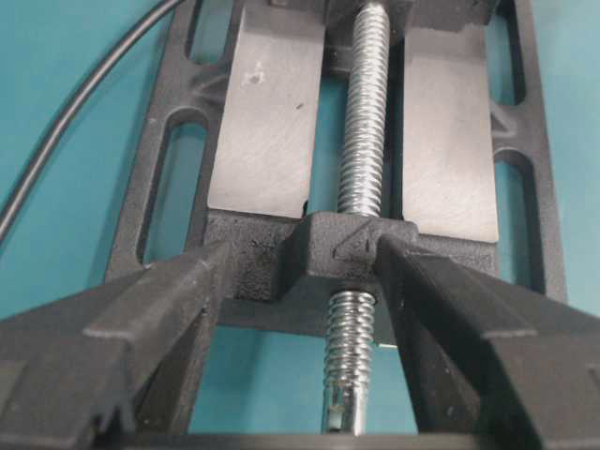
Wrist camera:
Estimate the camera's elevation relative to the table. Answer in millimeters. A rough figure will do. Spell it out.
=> two hundred thirteen millimetres
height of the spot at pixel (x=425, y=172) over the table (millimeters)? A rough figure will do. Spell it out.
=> thirty-two millimetres
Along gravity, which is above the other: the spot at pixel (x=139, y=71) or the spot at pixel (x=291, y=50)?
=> the spot at pixel (x=291, y=50)
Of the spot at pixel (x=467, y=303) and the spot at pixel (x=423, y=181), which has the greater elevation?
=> the spot at pixel (x=467, y=303)
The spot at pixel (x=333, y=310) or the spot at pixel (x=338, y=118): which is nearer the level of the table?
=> the spot at pixel (x=338, y=118)
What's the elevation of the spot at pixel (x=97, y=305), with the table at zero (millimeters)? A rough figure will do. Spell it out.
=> one hundred thirty-six millimetres
